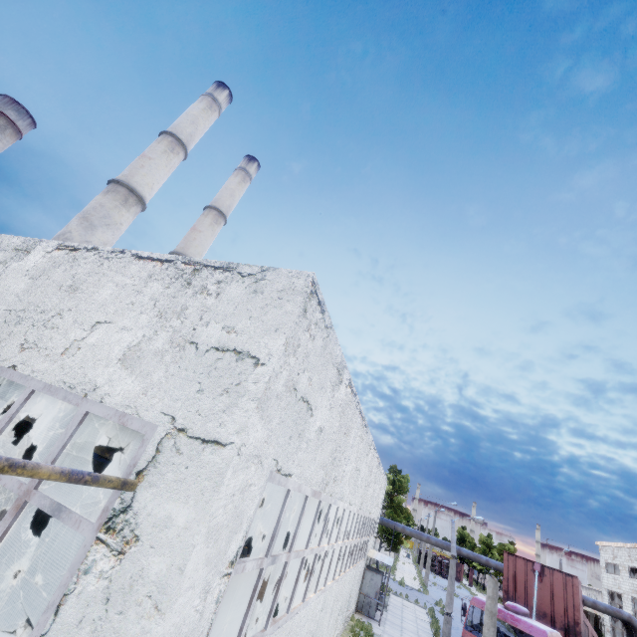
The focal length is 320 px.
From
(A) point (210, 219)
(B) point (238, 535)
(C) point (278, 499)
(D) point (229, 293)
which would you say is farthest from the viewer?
(C) point (278, 499)

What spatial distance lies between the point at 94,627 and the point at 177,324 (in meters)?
3.49

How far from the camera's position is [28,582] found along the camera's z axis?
9.62 meters

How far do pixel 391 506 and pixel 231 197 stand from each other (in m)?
33.5

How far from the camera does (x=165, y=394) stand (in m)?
4.38

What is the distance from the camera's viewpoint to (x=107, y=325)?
5379mm

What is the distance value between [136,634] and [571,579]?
1921cm

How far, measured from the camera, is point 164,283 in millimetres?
5656

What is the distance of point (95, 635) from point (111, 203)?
2379 centimetres

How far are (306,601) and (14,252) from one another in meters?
11.1

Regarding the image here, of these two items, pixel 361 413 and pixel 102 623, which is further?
pixel 361 413

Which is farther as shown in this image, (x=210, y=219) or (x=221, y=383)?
(x=210, y=219)

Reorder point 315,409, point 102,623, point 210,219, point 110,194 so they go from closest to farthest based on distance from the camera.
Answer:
point 102,623, point 315,409, point 110,194, point 210,219

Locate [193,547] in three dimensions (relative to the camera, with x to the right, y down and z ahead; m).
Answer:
(-1.29, 2.37, 3.29)

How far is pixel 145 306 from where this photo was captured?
5.44 m

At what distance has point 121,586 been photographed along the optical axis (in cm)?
324

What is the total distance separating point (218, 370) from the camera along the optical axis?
14.4 feet

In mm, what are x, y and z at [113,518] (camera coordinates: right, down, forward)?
(-2333, 2276, 3633)

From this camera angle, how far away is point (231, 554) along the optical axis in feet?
13.2

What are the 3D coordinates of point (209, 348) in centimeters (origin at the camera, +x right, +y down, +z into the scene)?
(-159, 44, 464)

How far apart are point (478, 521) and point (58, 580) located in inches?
1227

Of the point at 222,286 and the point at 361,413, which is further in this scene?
the point at 361,413

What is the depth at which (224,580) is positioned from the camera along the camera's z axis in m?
3.97
